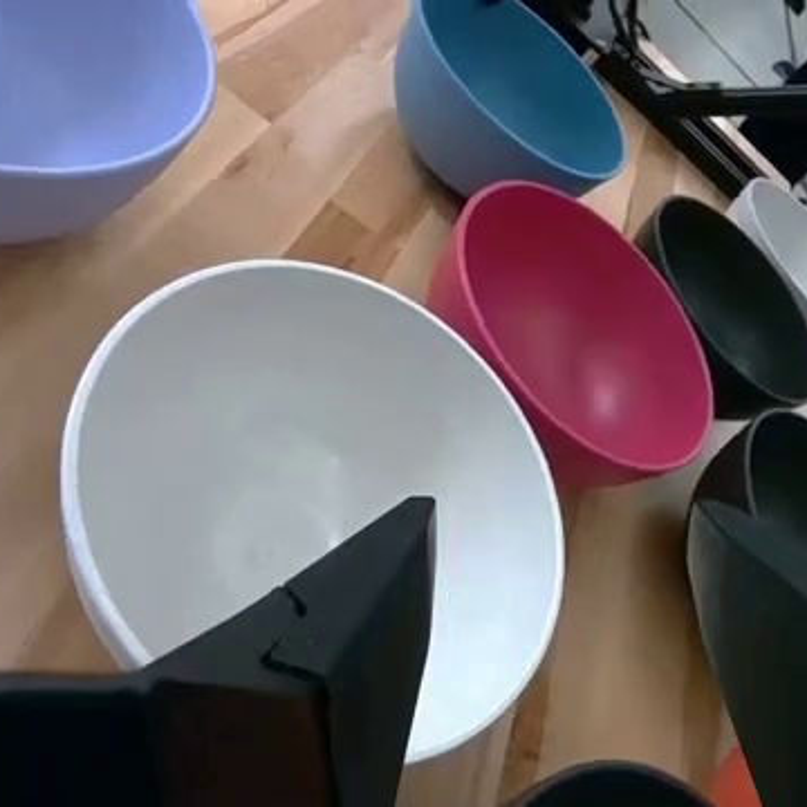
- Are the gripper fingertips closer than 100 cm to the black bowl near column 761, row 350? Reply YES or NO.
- YES.
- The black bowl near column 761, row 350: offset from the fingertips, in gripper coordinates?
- Right: 16.3 cm; down: 7.8 cm; forward: 39.1 cm.
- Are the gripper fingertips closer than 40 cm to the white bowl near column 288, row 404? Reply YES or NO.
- YES.
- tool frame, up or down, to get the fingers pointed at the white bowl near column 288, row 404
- Down.
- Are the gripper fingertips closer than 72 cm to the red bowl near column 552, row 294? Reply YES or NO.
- YES.
